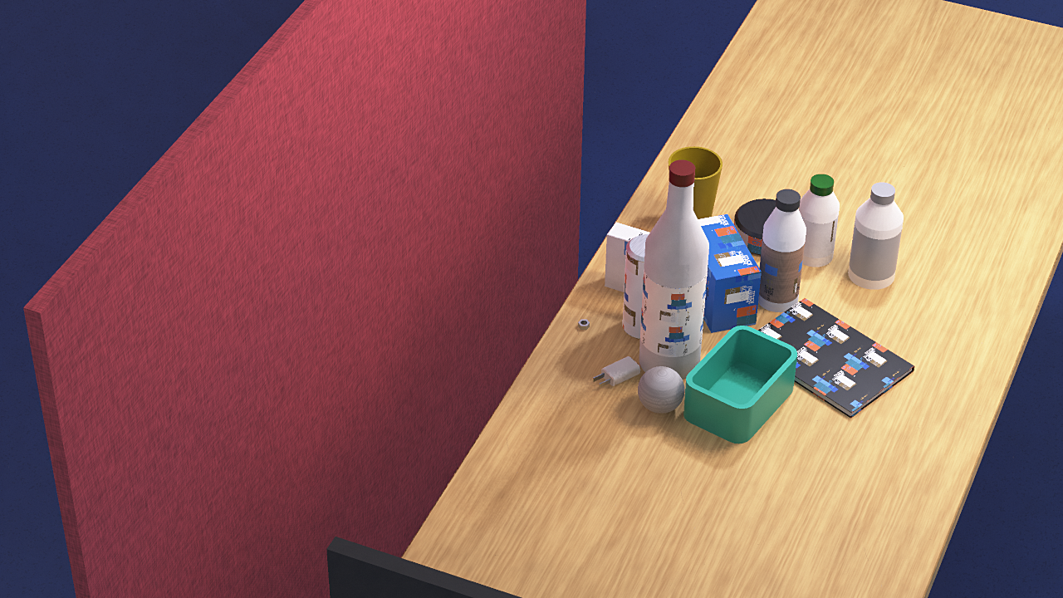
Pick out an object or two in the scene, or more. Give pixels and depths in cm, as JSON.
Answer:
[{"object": "bottle", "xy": [674, 281], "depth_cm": 266.9}, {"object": "box", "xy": [729, 277], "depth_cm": 278.8}]

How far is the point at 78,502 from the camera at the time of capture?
2492 millimetres

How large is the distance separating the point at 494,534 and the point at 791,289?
0.542 metres

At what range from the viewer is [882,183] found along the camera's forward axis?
2.849 metres

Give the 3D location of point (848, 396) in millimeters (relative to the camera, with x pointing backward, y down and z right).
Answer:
(-2742, 119, 385)

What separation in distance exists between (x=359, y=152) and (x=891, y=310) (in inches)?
28.50

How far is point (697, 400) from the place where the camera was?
2689 mm

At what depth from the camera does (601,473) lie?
2.653m

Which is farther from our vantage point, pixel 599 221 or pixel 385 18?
pixel 599 221

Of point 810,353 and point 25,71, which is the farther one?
point 25,71

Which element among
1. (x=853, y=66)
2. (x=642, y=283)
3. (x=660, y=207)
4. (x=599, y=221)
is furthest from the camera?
(x=599, y=221)

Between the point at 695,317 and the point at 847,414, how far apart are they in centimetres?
21.9

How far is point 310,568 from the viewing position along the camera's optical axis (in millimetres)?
3219

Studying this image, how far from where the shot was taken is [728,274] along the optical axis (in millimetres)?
2791

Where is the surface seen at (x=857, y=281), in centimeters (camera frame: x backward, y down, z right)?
(-291.2, -2.2, 42.1)

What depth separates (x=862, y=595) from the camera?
251.1 centimetres

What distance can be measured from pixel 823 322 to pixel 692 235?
28.7 cm

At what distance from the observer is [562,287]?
402.5cm
